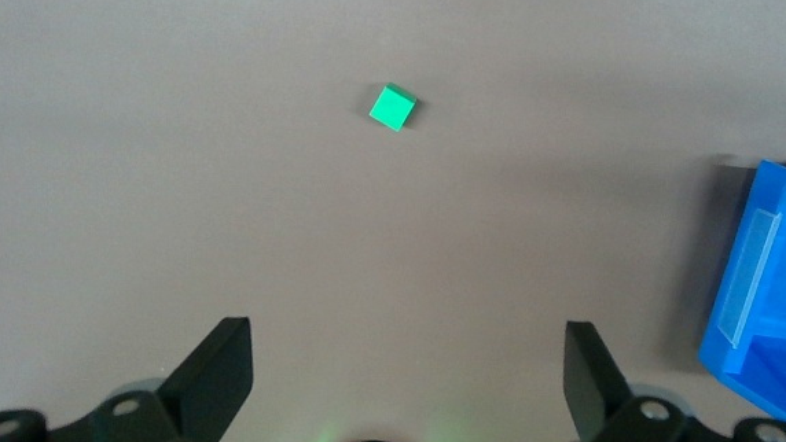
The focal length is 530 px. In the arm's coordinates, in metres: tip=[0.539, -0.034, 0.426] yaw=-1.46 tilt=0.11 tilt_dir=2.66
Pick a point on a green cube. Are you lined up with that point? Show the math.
Green cube: at (392, 107)
Going straight down, the gripper lands at: (457, 140)
Error right in the image ≈ -0.066 m
Error up in the image ≈ 0.040 m
Image right, in the arm's axes = (cos(yaw), sin(yaw)) = (cos(-1.46), sin(-1.46)) = (0.111, -0.994)
Image up, in the arm's axes = (-sin(yaw), cos(yaw)) = (0.994, 0.111)
Move = error right × image right + error up × image up = -0.066 × (0.111, -0.994) + 0.040 × (0.994, 0.111) = (0.032, 0.070) m
Target = tip + move = (0.539, -0.034) + (0.032, 0.070) = (0.571, 0.036) m
Distance to move = √(0.032² + 0.070²) = 0.077 m
Lined up (within 0.02 m)? 0.077 ≥ 0.02, so no
